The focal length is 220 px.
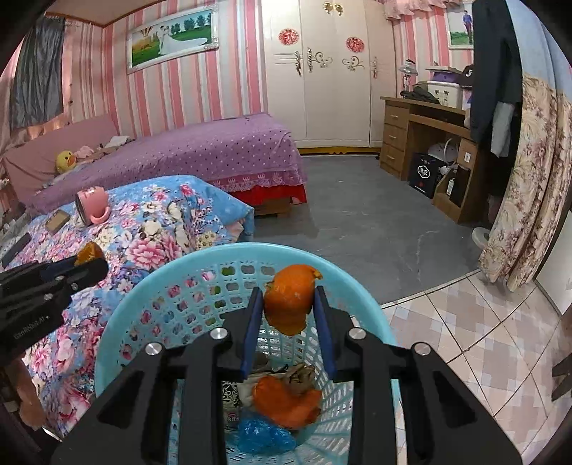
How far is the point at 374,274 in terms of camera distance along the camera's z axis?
86.1 centimetres

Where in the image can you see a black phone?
(16, 247)

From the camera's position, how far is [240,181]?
1.02m

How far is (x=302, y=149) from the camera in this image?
91.70 inches

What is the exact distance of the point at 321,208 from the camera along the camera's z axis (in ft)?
4.41

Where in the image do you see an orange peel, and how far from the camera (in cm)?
[286,401], 23.7 cm

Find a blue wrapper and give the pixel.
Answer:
[265,435]

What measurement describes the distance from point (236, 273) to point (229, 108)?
9.375 ft

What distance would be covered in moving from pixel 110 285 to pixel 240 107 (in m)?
2.88

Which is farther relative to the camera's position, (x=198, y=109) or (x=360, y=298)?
(x=198, y=109)

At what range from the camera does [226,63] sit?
209.1cm

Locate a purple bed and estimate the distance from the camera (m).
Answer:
(200,150), 0.919 m

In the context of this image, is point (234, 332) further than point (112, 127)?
No

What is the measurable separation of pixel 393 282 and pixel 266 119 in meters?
1.41

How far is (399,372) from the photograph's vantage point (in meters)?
0.06

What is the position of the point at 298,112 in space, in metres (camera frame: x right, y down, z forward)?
(0.129, -1.305, 2.088)

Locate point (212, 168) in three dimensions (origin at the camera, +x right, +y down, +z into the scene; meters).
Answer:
(-0.347, -0.314, 0.967)

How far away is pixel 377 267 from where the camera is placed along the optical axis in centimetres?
89.3

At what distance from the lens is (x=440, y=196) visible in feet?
4.19

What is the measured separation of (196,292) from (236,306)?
5.8 cm

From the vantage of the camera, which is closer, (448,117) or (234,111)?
(448,117)

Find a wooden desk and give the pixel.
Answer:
[429, 125]
